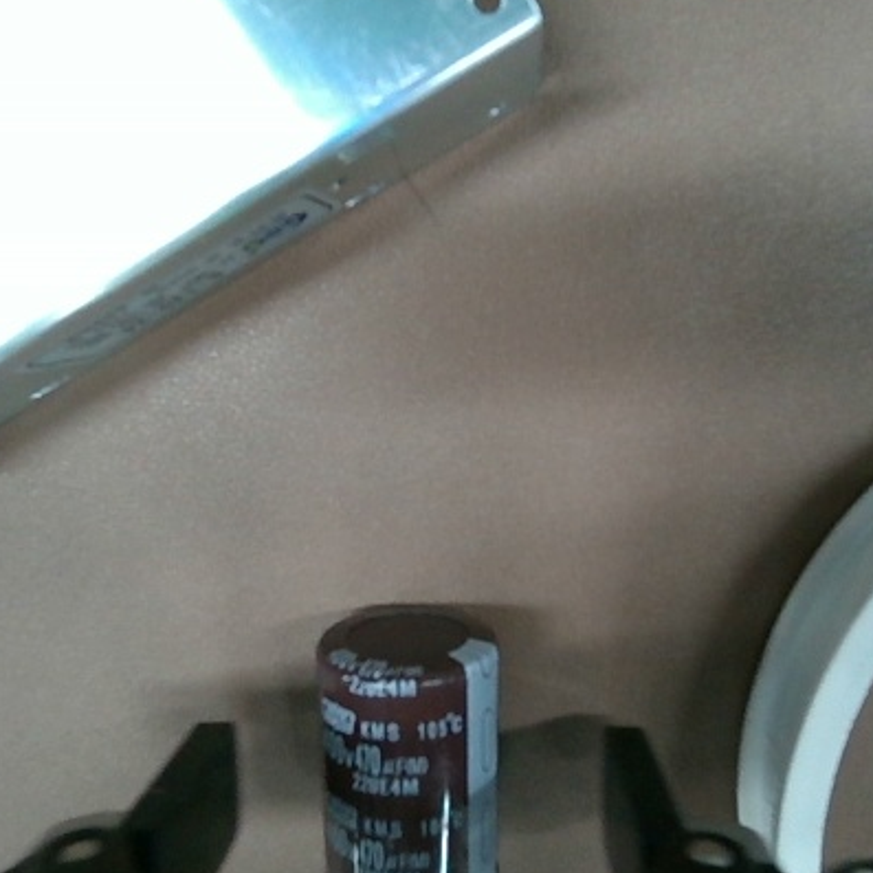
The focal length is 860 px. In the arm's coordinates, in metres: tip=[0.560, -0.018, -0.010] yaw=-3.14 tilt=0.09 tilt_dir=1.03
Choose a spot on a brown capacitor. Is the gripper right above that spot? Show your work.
Brown capacitor: at (403, 746)
Going straight down, the gripper lands at: (417, 791)
Error right in the image ≈ 0.002 m
Error up in the image ≈ 0.026 m
Image right, in the arm's axes = (cos(yaw), sin(yaw)) = (cos(-3.14), sin(-3.14)) = (-1.000, -0.002)
Image up, in the arm's axes = (-sin(yaw), cos(yaw)) = (0.002, -1.000)
Move = error right × image right + error up × image up = 0.002 × (-1.000, -0.002) + 0.026 × (0.002, -1.000) = (-0.002, -0.026) m
Goal = tip + move = (0.560, -0.018) + (-0.002, -0.026) = (0.558, -0.044) m
Distance to move = √((-0.002)² + (-0.026)²) = 0.026 m
Lined up (within 0.02 m)? 0.026 ≥ 0.02, so no
